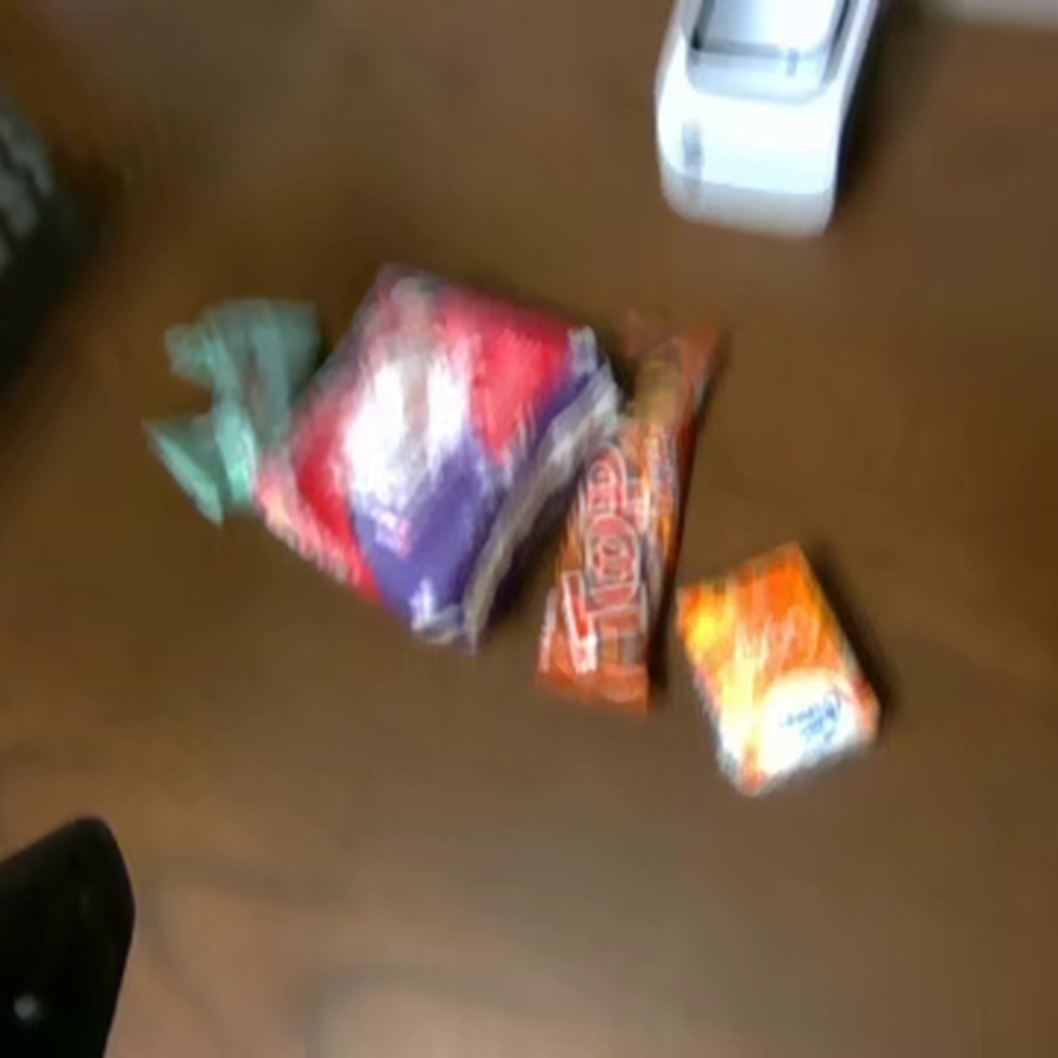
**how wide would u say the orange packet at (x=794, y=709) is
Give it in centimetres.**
6

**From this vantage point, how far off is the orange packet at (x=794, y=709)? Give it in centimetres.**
34

